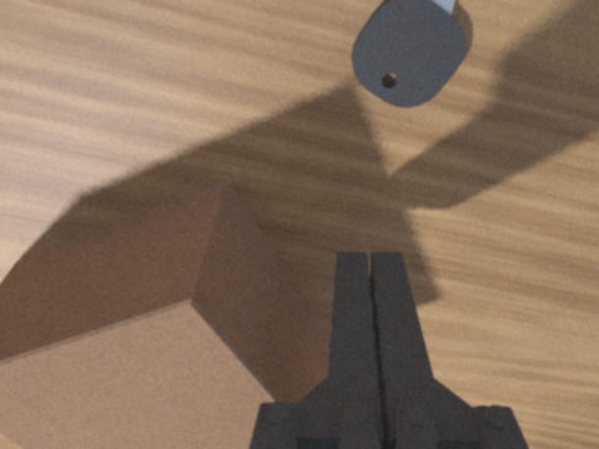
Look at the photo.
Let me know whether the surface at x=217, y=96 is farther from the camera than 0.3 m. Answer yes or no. no
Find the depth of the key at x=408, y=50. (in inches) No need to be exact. around 5 in
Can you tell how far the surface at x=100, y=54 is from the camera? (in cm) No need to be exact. around 12 cm
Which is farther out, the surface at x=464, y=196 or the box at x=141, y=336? the surface at x=464, y=196
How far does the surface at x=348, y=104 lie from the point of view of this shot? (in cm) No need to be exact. around 13 cm
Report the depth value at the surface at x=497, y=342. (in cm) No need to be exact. around 19 cm
